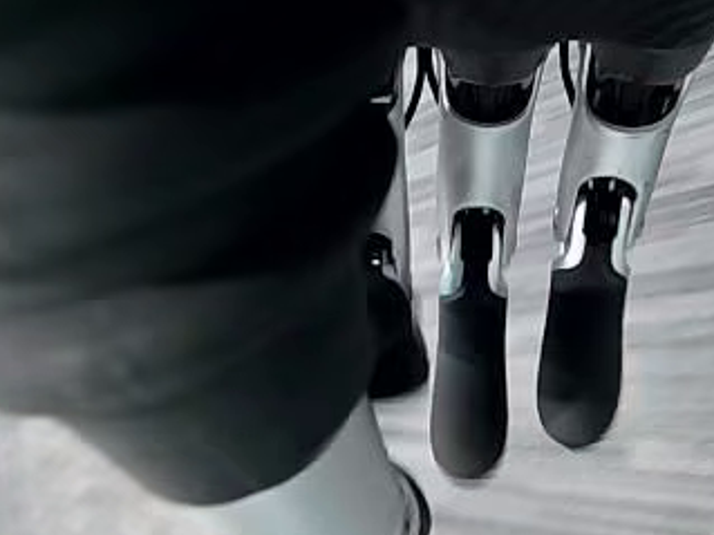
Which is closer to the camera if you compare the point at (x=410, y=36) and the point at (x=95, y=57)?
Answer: the point at (x=95, y=57)
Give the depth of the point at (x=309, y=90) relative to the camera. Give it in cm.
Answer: 5.5 cm
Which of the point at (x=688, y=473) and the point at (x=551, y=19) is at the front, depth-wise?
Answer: the point at (x=551, y=19)
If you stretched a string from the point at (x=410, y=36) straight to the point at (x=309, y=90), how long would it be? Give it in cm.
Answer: 2.3 cm
